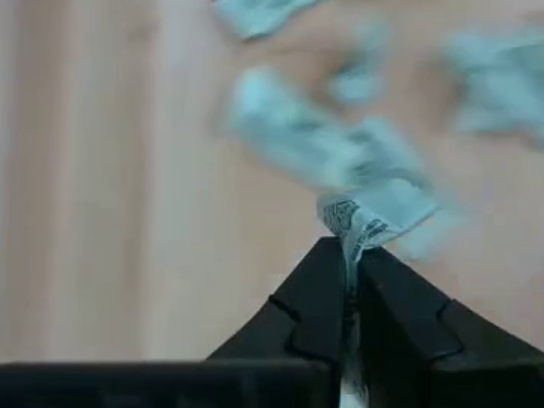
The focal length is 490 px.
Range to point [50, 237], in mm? 224 mm.
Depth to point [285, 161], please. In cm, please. 21.4 cm.
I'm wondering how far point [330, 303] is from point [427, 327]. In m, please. 0.015 m.
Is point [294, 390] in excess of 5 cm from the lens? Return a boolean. False
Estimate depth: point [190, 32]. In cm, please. 23.7 cm.
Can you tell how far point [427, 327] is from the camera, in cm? 6.8 cm.
